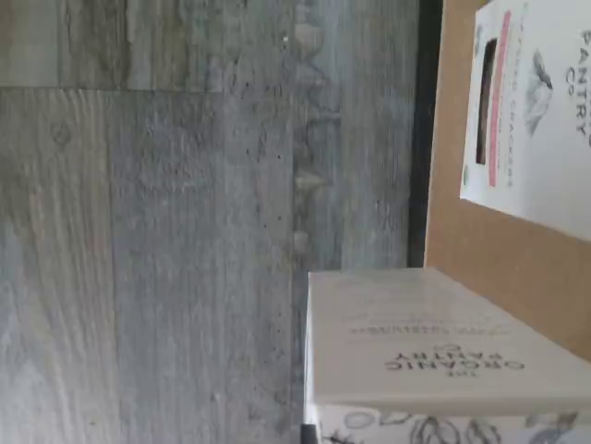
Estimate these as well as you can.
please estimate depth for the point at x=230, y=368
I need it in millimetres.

466 millimetres

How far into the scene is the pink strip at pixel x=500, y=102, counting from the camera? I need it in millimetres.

303 millimetres

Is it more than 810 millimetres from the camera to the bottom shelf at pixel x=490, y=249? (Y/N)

N

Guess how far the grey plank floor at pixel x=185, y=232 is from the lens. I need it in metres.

0.44 metres

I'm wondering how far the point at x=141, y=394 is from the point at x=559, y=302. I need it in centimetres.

33 centimetres

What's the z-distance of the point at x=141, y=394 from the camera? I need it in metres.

0.47 metres

